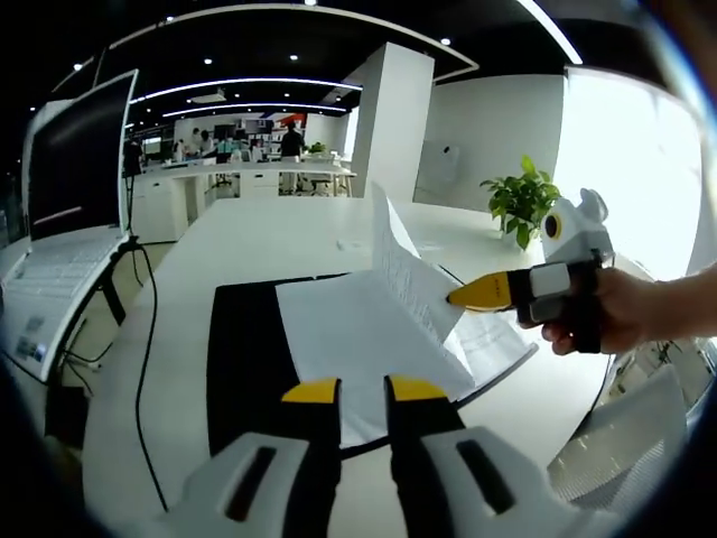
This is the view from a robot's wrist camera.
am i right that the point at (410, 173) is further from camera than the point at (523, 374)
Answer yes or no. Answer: Yes
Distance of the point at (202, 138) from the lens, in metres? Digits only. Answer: 4.022
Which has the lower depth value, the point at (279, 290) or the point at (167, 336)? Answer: point at (167, 336)
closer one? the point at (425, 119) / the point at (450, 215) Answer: point at (450, 215)
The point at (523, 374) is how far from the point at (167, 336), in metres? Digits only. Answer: 0.523
